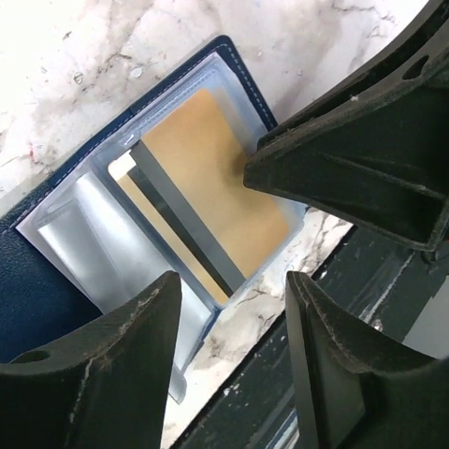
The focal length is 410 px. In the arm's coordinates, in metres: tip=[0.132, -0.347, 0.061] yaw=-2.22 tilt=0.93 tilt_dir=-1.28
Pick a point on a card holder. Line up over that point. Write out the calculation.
Card holder: at (1, 303)
Spot straight below the gripper: (184, 261)
Error right in the image ≈ -0.069 m
Error up in the image ≈ -0.007 m
Image right, in the arm's axes = (cos(yaw), sin(yaw)) = (cos(-2.22), sin(-2.22)) = (-0.605, -0.797)
Image up, in the arm's axes = (-sin(yaw), cos(yaw)) = (0.797, -0.605)
Move = error right · image right + error up · image up = -0.069 · (-0.605, -0.797) + (-0.007) · (0.797, -0.605) = (0.036, 0.059) m
Target = tip + move = (0.132, -0.347) + (0.036, 0.059) = (0.168, -0.288) m
Length of the move = √(0.036² + 0.059²) = 0.069 m
Already lined up (within 0.02 m)? 0.069 ≥ 0.02, so no
